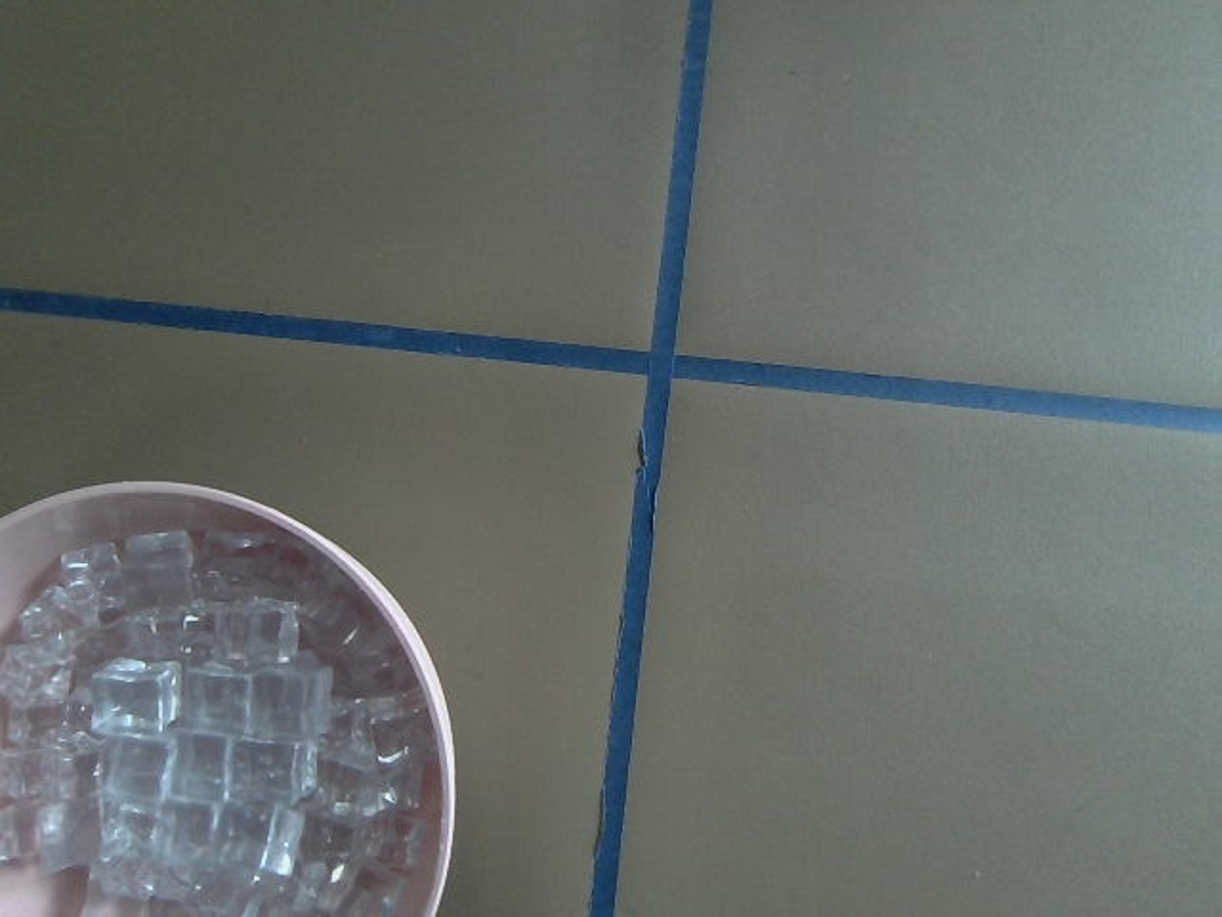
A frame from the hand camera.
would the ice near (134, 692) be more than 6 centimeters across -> No.
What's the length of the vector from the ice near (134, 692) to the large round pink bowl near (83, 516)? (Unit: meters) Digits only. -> 0.067
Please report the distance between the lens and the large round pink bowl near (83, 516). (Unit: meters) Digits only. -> 0.302
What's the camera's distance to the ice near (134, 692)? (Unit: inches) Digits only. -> 12.5
